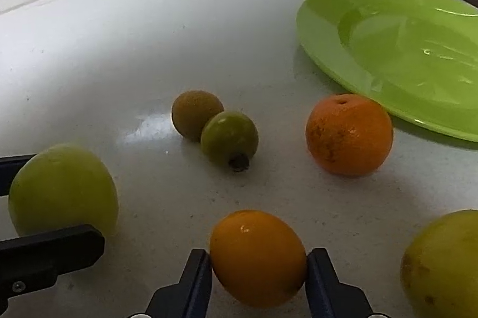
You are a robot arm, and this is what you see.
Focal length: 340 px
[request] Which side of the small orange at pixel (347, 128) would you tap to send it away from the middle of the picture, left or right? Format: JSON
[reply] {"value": "left"}
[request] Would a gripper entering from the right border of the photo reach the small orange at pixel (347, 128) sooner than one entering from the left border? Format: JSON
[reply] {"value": "yes"}
